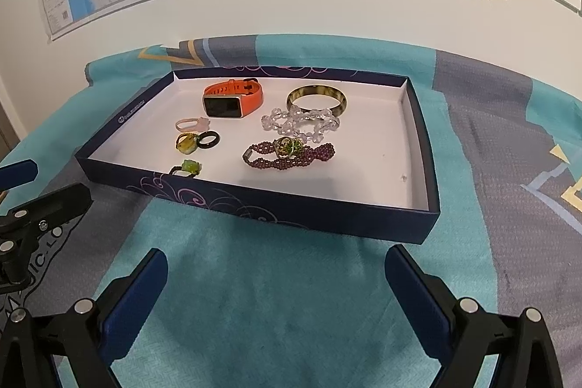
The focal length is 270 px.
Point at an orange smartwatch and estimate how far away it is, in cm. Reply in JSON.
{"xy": [233, 98], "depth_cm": 25.2}
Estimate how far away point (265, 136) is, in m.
0.239
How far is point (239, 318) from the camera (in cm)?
12.8
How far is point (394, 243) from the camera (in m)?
0.149
